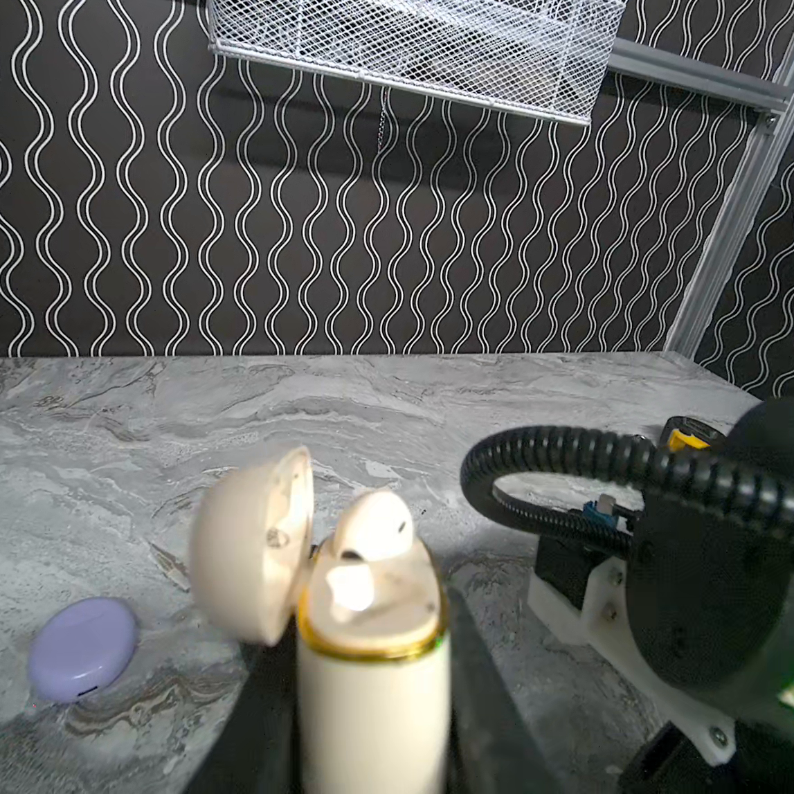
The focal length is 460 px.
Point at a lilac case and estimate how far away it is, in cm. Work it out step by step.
Position in the image: (83, 645)
Edge pixels: (63, 610), (101, 686)
Span in the image = √((101 − 63)² + (686 − 610)²) = 85 px
Actual span ≈ 4.6 cm
Distance = focal length × actual span ÷ span in the image = 460 × 4.6 ÷ 85 = 24.9 cm
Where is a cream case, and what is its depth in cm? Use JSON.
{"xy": [374, 651], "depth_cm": 5.9}
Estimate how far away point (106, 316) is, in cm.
56.0
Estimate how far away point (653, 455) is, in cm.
8.5
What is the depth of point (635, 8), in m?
0.619
